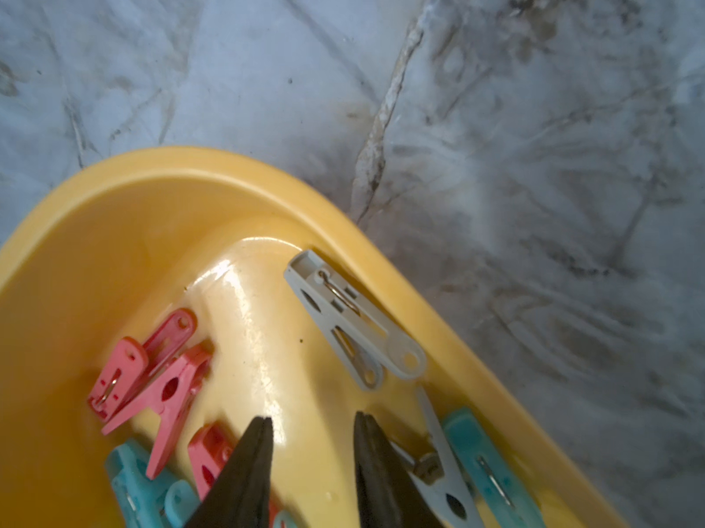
Distance the end effector must still advance to draw even with the grey clothespin at pixel (x=351, y=323)? Answer in centimeters. Digits only. 2.1
Please report the left/right offset of the teal clothespin at pixel (x=510, y=501) from the gripper. Answer in centimeters. right: 6.7
What move in the plane at right angles to the fingers makes the tool tip face the red clothespin at pixel (x=133, y=361) head-on? Answer in centimeters. left: 6.9; up: 0.6
The grey clothespin at pixel (x=351, y=323) sideways from the fingers: how far? Answer in centimeters. right: 1.2
How much farther forward along the approach axis is the red clothespin at pixel (x=133, y=361) than the fingertips? Answer in centimeters. Digits only. 2.2
